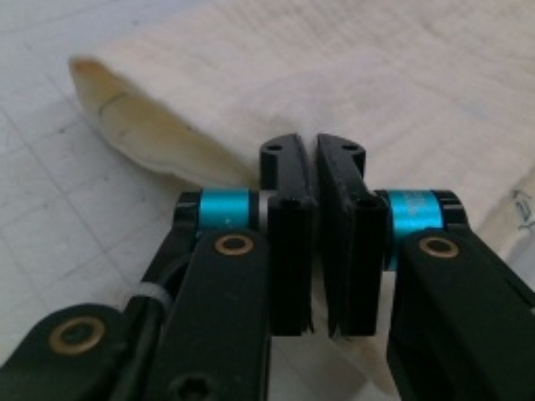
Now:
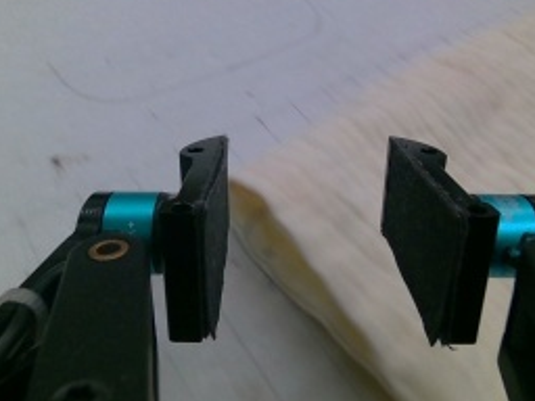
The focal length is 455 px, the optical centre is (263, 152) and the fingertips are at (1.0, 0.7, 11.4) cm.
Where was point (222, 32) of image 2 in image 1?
out of view
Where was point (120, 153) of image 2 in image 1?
out of view
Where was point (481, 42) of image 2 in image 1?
out of view
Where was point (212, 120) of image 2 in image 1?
[92, 47]
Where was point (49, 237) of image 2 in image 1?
out of view
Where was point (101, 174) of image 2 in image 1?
out of view
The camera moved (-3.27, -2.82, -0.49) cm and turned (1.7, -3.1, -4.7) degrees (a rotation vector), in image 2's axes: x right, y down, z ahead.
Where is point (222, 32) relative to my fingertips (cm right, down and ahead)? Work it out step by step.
Match in image 1: out of view, so can't triangulate
Estimated depth ≈ 23.3 cm
Right of the camera = (x - centre x) * depth / focal length = (222 - 263) * 23.3 / 455 = -2.1 cm
Down from the camera = (y - centre y) * depth / focal length = (32 - 152) * 23.3 / 455 = -6.1 cm
Offset = (right, down, depth) - fingertips = (-2.1, -6.1, 23.3) - (1.0, 0.7, 11.4) = (-3.1, -6.8, 11.9) cm
Between the fingers? no
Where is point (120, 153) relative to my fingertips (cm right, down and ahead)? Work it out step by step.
Match in image 1: out of view, so can't triangulate
Estimated depth ≈ 17.4 cm
Right of the camera = (x - centre x) * depth / focal length = (120 - 263) * 17.4 / 455 = -5.5 cm
Down from the camera = (y - centre y) * depth / focal length = (153 - 152) * 17.4 / 455 = 0.0 cm
Offset = (right, down, depth) - fingertips = (-5.5, 0.0, 17.4) - (1.0, 0.7, 11.4) = (-6.5, -0.7, 6.0) cm
Between the fingers? no
